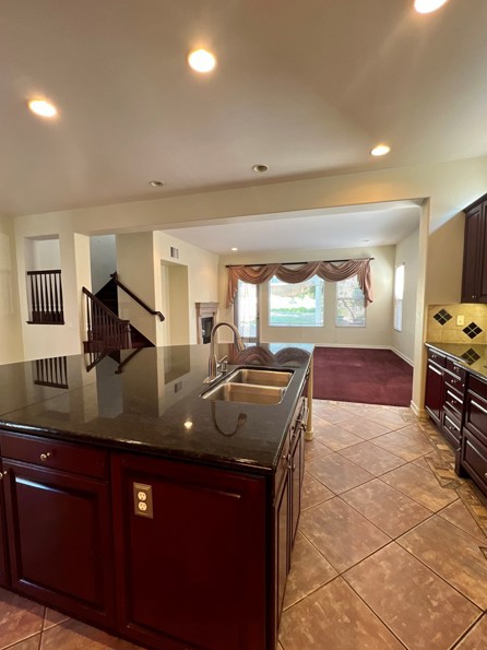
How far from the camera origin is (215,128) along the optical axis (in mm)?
2374

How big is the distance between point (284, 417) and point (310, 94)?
218cm

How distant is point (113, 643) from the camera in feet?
3.67

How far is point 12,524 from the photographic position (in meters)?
1.17

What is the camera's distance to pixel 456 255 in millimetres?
3088

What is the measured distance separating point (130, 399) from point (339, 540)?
1432 millimetres

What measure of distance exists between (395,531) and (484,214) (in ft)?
9.23

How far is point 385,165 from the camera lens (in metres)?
3.03

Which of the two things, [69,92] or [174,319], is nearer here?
[69,92]

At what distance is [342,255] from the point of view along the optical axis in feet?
25.4

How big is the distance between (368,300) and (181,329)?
4.92 metres

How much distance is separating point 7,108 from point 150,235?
10.1ft

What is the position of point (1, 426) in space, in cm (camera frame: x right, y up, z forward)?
(-95, -40, 111)

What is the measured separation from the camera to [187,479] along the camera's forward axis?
35.3 inches

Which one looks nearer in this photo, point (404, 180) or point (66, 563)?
point (66, 563)

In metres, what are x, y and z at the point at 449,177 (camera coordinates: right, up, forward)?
(2.16, 1.54, 2.99)

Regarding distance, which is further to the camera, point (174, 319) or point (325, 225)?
point (174, 319)

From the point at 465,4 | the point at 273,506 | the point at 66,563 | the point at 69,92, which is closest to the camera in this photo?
the point at 273,506

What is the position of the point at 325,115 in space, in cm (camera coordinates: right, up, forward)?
(64, 162, 221)

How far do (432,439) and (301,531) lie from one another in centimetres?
187

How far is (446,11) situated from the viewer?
142 cm

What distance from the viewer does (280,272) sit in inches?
317

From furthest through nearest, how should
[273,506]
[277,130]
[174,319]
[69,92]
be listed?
[174,319]
[277,130]
[69,92]
[273,506]
